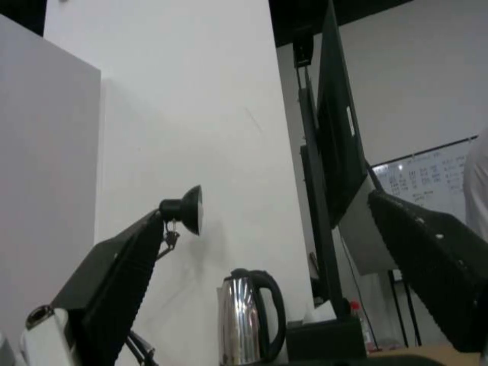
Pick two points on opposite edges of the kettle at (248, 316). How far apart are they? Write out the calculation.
Actual size ~ 20.1 cm
Edges: (218, 317), (284, 316)
Apparent size = sqrt((284 - 218)**2 + (317 - 316)**2) = 66 px
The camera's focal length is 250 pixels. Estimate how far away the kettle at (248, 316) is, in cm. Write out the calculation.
Depth = focal length * actual size / apparent size = 250 * 20.1 / 66 = 76.1 cm
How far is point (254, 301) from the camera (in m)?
0.74
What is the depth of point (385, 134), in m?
2.56
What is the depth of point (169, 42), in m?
1.08
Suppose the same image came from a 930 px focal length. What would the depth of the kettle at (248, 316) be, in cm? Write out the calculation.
Depth = focal length * actual size / apparent size = 930 * 20.1 / 66 = 283.2 cm
